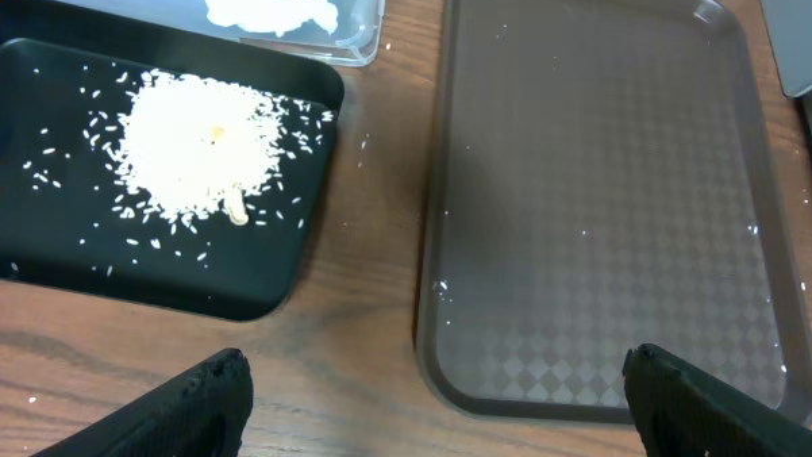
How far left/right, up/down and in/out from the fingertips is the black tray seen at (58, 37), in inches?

left: 11.0 in, up: 1.9 in, forward: 10.8 in

